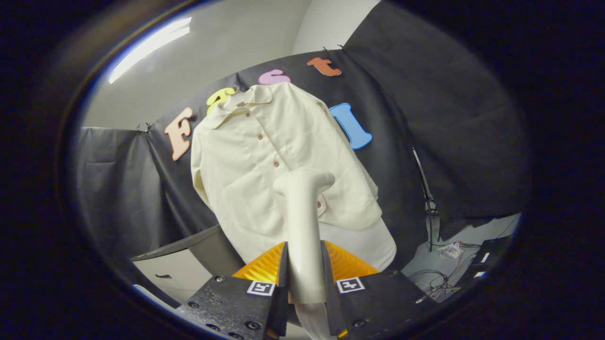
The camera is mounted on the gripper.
Say which is more distant from the camera: the garment steamer at pixel <305, 226> or pixel <208, 202>.
Answer:
Pixel <208, 202>.
What's the distance to pixel <349, 117> from the camera position? Report lengths in m.
Answer:
0.805 meters.
Which one is closer to the lens, pixel <340, 260> or pixel <219, 109>, in this image?
Answer:
Pixel <340, 260>.
Pick the nearer of pixel <219, 269> and pixel <215, 206>.
Answer:
Pixel <219, 269>.
Can you tell if pixel <309, 158> is more than 0.87 meters away from the camera? Answer yes or no.
Answer:
No.
What is the true 3D distance from pixel <349, 117> to the garment steamer at pixel <305, 226>? Report lengths in m.
Answer:
0.838 meters.
